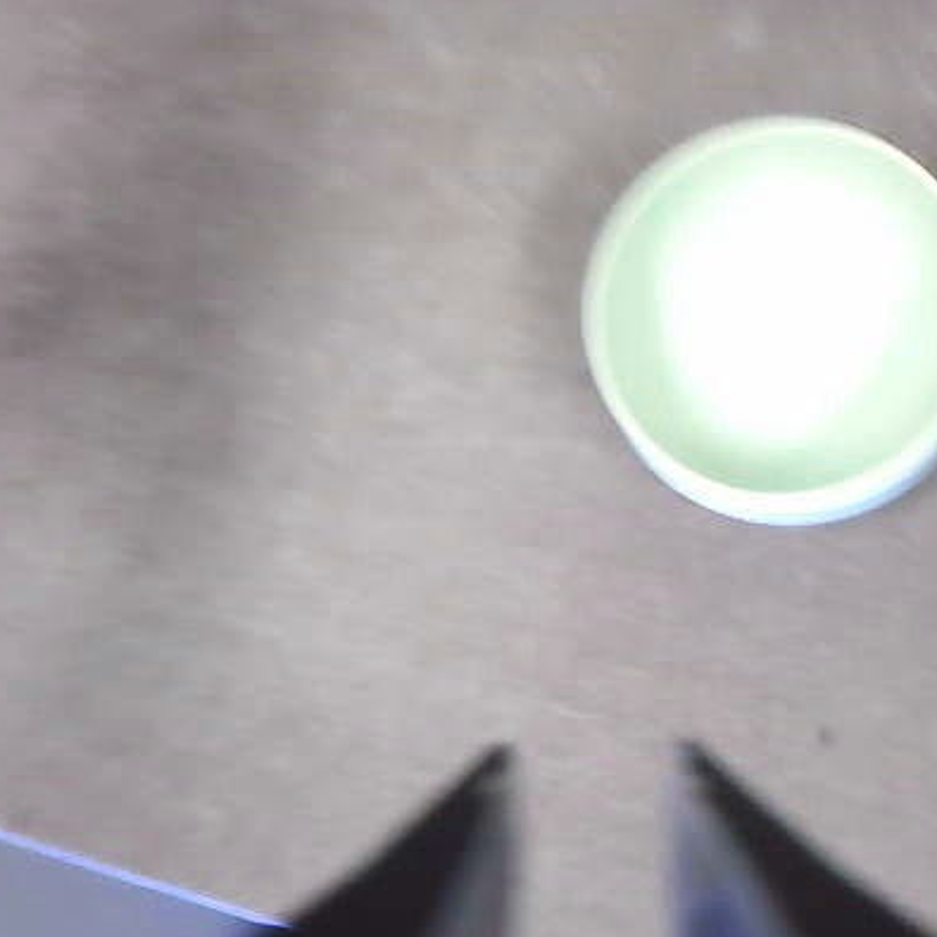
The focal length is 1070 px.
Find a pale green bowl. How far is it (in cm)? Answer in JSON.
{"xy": [785, 307], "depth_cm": 45.4}
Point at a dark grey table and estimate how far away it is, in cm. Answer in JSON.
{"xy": [177, 424], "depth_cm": 50.4}
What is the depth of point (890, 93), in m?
0.482
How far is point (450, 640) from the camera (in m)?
0.453
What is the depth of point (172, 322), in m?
0.520
